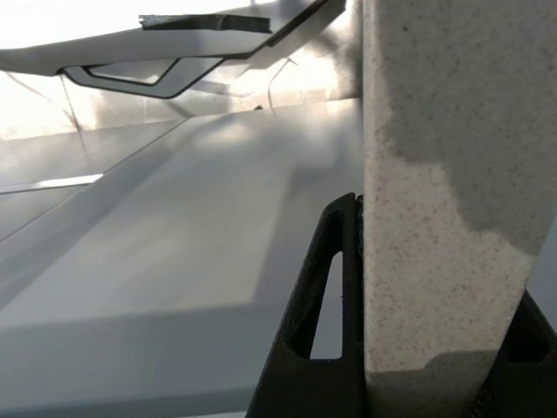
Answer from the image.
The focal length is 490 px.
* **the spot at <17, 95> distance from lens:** 91 centimetres
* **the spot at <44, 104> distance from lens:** 91 centimetres
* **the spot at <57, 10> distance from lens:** 67 centimetres
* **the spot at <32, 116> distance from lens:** 91 centimetres
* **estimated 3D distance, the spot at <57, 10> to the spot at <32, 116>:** 30 centimetres
